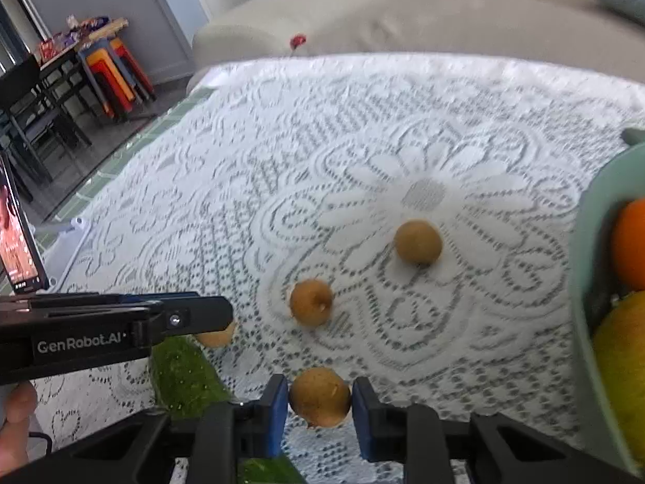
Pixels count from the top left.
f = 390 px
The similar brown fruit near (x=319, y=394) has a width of 2.2cm.
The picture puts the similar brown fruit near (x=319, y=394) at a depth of 13.0cm.
